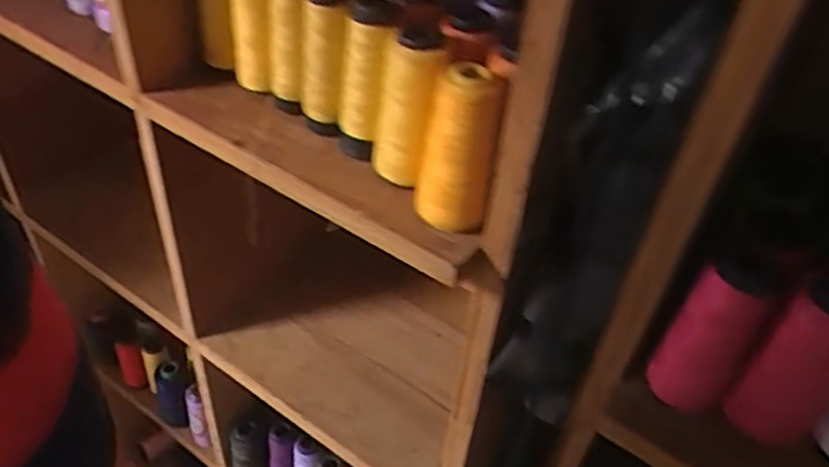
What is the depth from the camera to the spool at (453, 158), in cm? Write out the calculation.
Edges: (475, 64), (443, 232)
Real size across the line of sight ≈ 11.1 cm
Size in pixels = sqrt((475 - 443)^2 + (232 - 64)^2) = 171 px
Focal length ≈ 670 px
Depth = focal length * real size / size in pixels = 670 * 11.1 / 171 = 43.5 cm
